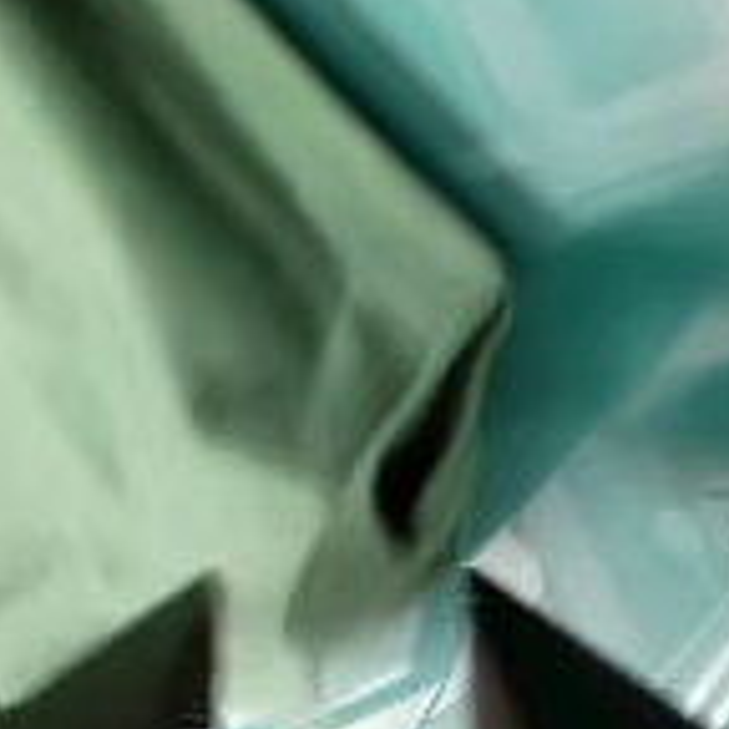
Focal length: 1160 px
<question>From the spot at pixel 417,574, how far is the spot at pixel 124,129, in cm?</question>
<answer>~9.9 cm</answer>
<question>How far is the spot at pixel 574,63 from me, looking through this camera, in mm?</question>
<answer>Roughly 171 mm from the viewpoint.</answer>
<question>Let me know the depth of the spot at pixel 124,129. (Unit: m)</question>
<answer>That's 0.203 m.</answer>
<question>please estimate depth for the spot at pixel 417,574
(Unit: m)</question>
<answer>The camera is 0.222 m from the spot at pixel 417,574.</answer>
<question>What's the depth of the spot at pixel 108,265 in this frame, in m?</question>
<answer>Close to 0.212 m.</answer>
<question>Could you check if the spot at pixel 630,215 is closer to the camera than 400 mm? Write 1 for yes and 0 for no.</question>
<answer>1</answer>
